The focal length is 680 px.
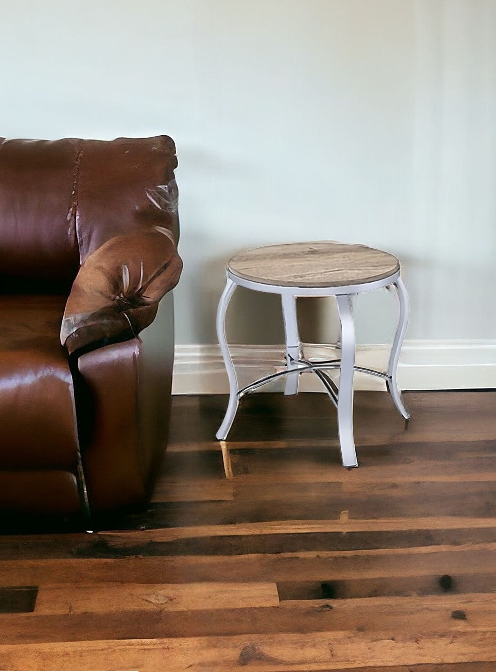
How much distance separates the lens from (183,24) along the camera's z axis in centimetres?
199

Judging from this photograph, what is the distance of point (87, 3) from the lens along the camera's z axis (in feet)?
6.48

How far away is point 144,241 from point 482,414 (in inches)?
46.0

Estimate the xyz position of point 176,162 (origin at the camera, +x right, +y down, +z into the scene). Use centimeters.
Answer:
(-20, -48, 189)

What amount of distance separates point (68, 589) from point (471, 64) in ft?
5.88

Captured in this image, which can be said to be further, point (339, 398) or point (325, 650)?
point (339, 398)

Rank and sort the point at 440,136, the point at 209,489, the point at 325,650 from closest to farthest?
1. the point at 325,650
2. the point at 209,489
3. the point at 440,136

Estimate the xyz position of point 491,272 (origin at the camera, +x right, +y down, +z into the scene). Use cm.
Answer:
(79, -21, 219)

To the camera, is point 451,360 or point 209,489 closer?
point 209,489

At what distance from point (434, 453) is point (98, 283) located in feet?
3.33

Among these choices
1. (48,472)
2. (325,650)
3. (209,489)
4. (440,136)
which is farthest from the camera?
(440,136)

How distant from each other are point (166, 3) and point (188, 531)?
4.87 feet

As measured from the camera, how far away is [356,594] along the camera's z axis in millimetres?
1325

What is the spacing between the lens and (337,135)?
6.82ft

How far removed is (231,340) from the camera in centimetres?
225

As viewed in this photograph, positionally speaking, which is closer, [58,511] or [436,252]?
[58,511]

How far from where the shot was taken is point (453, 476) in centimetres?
174

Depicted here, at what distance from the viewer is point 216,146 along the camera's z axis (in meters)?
2.09

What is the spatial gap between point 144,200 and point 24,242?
0.34 metres

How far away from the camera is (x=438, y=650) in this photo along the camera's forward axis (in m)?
1.19

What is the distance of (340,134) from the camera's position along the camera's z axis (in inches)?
81.9

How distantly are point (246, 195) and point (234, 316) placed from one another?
0.39 m

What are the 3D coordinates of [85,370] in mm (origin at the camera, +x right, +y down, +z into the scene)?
(-328, 69, 1367)
